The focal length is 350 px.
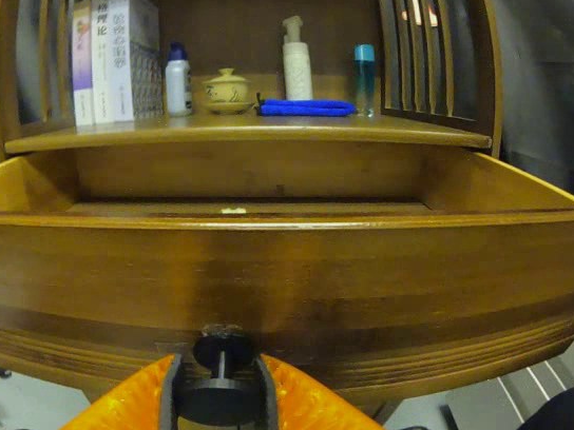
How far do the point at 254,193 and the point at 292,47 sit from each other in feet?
0.993

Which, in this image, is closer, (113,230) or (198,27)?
(113,230)

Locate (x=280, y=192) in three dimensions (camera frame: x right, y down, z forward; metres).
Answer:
(-0.008, -0.034, 0.451)

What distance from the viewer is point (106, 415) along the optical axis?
79 millimetres

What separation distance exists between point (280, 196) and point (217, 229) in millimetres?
328

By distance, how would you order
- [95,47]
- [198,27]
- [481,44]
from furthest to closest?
[198,27], [95,47], [481,44]

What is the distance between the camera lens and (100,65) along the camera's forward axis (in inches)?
16.22

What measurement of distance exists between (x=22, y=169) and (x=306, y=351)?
13.61 inches

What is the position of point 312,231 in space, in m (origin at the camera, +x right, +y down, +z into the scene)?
(0.010, 0.007, 0.130)

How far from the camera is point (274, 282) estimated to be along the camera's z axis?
0.137 meters

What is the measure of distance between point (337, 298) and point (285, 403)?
57 mm

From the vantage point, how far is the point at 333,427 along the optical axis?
0.273 feet

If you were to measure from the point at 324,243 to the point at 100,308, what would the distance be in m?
0.106

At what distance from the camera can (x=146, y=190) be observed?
0.431 m

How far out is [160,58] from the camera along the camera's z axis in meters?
0.564

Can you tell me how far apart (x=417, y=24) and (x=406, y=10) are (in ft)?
0.125

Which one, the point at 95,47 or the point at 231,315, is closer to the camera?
the point at 231,315

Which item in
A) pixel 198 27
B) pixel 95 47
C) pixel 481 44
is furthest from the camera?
pixel 198 27

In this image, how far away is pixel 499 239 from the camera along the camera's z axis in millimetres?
143

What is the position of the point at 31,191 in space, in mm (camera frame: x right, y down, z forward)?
(-279, -31, 305)

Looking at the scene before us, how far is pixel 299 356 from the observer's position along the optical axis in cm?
15.4

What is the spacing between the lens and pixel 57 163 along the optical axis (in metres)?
0.358

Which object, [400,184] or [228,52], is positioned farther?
[228,52]
